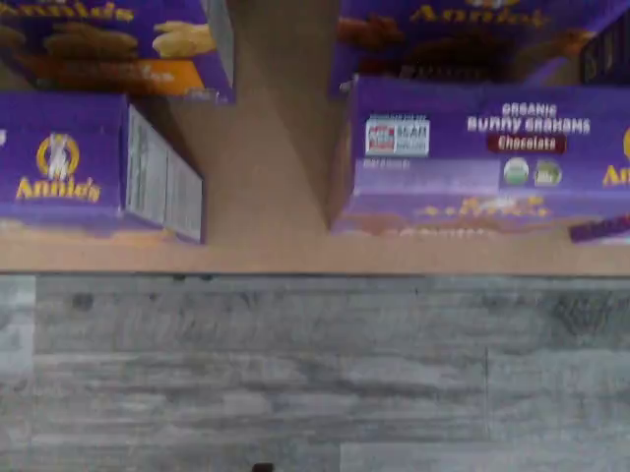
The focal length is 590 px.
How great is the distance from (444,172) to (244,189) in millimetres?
225

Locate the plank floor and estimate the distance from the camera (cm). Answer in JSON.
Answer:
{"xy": [295, 373], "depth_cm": 49.2}

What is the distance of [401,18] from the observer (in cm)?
30.2

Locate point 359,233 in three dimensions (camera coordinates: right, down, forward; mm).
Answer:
(25, -9, 408)

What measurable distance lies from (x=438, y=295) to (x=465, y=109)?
0.949 feet

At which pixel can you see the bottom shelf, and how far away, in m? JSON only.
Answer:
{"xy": [275, 147], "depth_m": 0.433}

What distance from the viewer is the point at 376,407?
49.3 centimetres

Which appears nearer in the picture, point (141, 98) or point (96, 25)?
point (96, 25)

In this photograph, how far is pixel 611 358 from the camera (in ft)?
1.653

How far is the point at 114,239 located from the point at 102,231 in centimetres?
4.8

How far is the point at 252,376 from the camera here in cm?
49.0

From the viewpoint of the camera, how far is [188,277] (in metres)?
0.494

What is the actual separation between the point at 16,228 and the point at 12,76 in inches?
7.18

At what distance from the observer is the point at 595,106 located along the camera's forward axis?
235 millimetres

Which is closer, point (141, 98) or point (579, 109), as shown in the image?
point (579, 109)

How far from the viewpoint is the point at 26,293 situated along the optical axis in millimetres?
487

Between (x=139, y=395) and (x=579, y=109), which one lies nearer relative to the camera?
(x=579, y=109)

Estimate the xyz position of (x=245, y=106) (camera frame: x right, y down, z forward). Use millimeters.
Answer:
(-57, -102, 434)

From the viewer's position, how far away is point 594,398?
0.501 m
